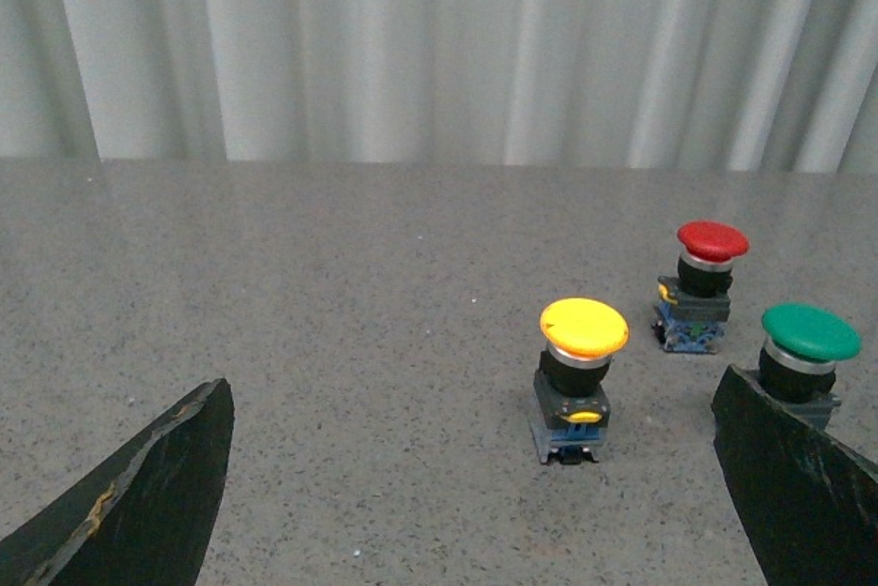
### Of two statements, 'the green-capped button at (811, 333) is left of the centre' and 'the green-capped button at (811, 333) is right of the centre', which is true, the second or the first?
The second.

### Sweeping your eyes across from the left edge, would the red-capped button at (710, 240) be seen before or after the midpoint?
After.

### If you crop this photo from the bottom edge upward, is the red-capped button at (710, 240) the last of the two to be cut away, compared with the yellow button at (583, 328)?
Yes.

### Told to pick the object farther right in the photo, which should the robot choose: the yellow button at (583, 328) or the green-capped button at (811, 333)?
The green-capped button.

